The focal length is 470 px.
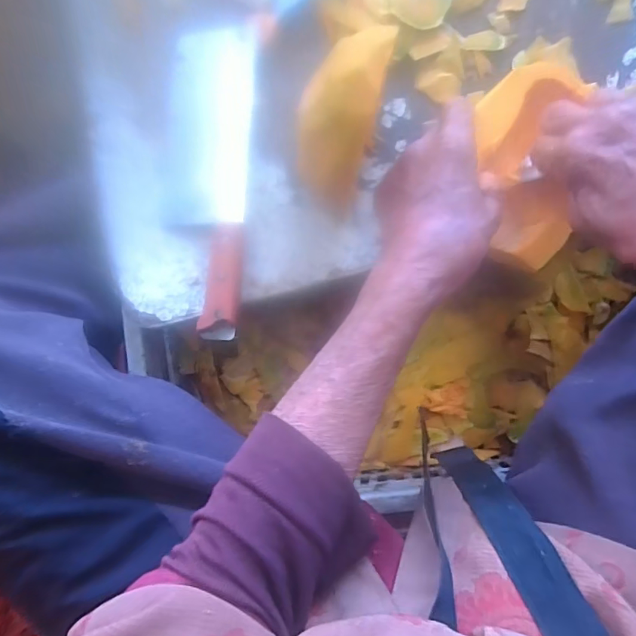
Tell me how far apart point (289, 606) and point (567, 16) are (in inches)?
18.85

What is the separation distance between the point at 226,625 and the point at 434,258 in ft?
0.721

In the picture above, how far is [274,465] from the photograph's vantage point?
0.265m

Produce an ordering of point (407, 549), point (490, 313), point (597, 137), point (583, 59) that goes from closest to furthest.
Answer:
point (597, 137), point (407, 549), point (583, 59), point (490, 313)

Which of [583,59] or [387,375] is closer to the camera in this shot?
[387,375]

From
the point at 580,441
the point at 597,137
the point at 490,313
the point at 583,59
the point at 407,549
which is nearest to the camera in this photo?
the point at 597,137

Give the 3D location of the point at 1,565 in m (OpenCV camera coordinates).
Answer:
(-0.196, 0.153, 0.291)

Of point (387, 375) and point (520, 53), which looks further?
point (520, 53)

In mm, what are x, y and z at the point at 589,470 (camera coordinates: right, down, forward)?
(185, 104, 320)

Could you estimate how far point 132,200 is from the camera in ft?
1.289

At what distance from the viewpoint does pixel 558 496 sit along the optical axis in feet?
1.071

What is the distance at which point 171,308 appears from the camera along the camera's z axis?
0.408m

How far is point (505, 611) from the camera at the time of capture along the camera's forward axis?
254 millimetres

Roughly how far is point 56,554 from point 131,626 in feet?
0.362

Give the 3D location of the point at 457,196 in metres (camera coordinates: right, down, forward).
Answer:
(0.084, -0.073, 0.282)

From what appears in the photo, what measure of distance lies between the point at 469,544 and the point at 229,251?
0.268 m

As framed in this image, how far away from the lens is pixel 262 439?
0.277 meters

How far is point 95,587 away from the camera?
29.7cm

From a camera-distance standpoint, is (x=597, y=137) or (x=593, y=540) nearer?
(x=597, y=137)

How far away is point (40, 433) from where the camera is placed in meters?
0.279

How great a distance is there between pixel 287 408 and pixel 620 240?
0.207 m

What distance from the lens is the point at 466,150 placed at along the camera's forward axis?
287 mm

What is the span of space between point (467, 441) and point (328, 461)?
26.3 cm
